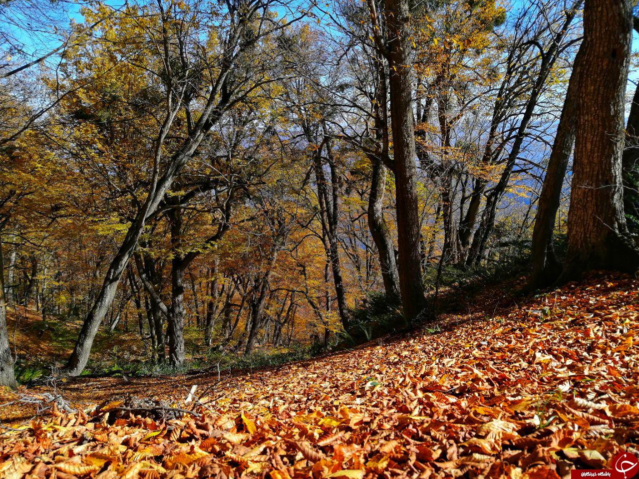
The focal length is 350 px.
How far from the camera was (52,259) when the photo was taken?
779 inches

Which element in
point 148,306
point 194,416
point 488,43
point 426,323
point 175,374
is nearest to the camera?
point 194,416

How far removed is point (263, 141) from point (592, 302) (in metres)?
8.19

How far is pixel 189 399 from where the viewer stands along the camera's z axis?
282cm

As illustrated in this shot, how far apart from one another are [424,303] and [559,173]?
10.0ft

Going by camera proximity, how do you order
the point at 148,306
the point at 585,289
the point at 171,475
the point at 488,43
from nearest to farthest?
the point at 171,475
the point at 585,289
the point at 488,43
the point at 148,306

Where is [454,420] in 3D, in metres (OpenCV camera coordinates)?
(0.74, 1.00, 1.92)

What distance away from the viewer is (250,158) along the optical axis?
951 cm

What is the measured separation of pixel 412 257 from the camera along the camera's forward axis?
632 centimetres

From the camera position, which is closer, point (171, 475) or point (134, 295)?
point (171, 475)

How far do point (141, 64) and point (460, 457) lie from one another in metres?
9.35

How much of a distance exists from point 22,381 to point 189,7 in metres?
7.82

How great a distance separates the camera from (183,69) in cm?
657

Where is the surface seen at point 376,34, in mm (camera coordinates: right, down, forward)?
(927, -3353, 5730)

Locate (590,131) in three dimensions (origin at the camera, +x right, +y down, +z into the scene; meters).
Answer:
(3.77, -1.50, 4.87)

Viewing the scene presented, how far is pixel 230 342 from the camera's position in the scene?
20.7 meters

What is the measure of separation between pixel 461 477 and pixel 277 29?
7.00 meters

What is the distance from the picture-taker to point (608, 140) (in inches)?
188

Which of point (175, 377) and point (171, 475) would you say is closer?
point (171, 475)

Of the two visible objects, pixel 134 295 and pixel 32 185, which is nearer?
pixel 32 185

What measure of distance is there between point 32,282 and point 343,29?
71.8 ft

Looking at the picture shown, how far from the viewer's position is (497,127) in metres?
10.5

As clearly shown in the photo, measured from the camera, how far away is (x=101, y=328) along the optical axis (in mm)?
20531
